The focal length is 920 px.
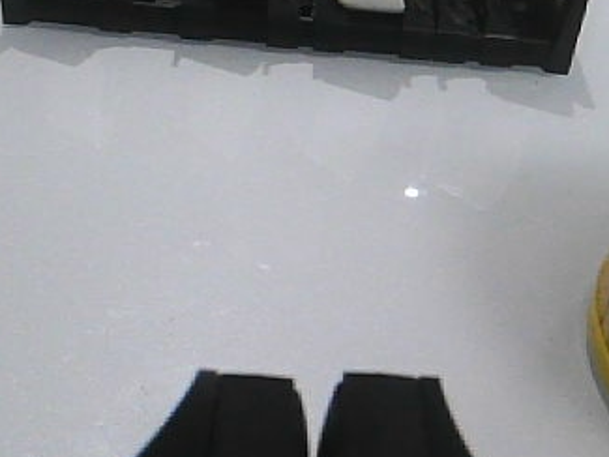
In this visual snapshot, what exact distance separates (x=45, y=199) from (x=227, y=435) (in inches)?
16.58

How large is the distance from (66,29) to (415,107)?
0.252m

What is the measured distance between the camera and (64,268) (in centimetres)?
45.6

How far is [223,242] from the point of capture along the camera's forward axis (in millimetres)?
480

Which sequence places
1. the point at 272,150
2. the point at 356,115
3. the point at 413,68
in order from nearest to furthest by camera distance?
1. the point at 272,150
2. the point at 356,115
3. the point at 413,68

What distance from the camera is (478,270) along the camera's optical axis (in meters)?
0.479

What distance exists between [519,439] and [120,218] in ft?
0.767

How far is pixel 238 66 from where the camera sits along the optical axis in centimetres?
62.8

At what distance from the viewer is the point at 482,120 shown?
59.6 cm

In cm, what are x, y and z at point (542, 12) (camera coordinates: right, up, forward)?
(16.7, 15.2, 64.5)

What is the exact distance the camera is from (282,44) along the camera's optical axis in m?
0.649

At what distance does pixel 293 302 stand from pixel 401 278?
0.061m

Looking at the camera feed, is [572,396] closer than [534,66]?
Yes

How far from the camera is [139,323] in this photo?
16.98 inches

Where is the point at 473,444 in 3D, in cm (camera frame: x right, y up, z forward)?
(7.2, -9.2, 39.0)

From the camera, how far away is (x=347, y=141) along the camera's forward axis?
0.566 m

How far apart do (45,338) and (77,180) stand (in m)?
0.122

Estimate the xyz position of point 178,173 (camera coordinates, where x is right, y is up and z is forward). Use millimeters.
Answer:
(-72, 32, 527)

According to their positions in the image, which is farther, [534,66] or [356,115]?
[534,66]

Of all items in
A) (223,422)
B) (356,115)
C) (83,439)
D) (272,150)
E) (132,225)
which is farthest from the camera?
(356,115)

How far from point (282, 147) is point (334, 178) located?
0.043 m

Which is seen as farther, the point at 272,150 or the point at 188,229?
the point at 272,150

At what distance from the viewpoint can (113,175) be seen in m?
0.520
